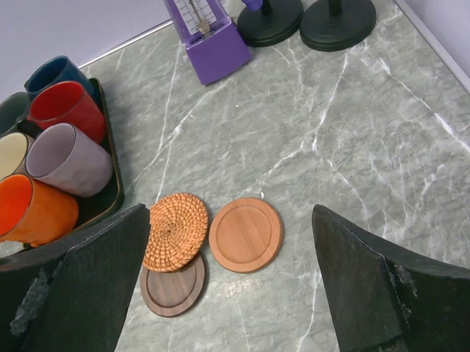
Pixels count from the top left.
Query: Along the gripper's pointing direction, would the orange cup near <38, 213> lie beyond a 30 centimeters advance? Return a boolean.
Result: false
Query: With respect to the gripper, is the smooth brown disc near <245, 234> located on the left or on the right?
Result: Pretty sure it's right.
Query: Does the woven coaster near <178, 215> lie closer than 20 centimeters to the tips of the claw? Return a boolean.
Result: false
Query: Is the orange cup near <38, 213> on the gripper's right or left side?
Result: Should be left.
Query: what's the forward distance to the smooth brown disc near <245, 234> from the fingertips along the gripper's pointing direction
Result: Close to 8 centimeters.
